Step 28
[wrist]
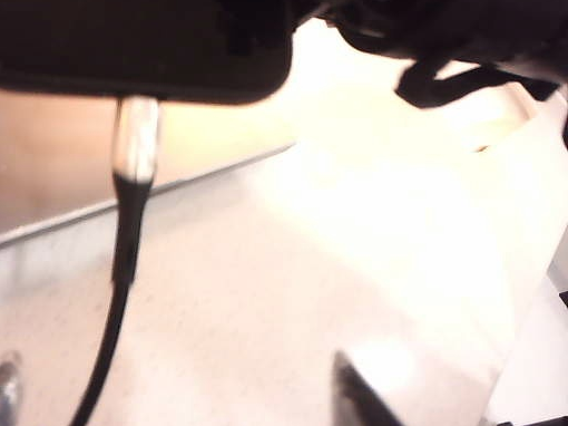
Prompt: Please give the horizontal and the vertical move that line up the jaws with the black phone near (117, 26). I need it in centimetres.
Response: Left 1.3 cm and up 5.4 cm.

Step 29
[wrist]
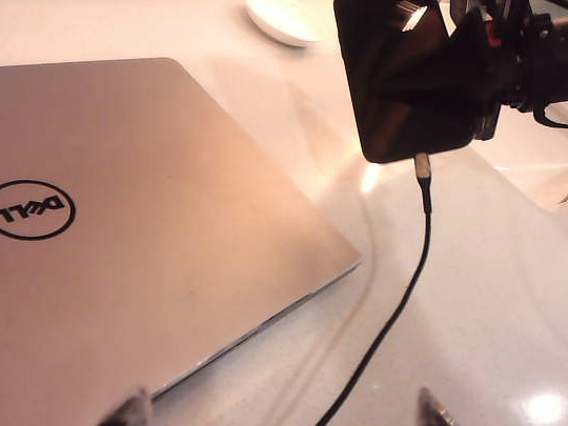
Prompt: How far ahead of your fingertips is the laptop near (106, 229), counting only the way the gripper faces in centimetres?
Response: 15.2 cm.

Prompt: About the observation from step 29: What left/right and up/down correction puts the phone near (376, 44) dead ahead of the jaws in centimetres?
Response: Right 4.3 cm and up 2.2 cm.

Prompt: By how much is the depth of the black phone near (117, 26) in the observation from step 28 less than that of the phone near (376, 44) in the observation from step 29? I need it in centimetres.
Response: 23.9 cm.

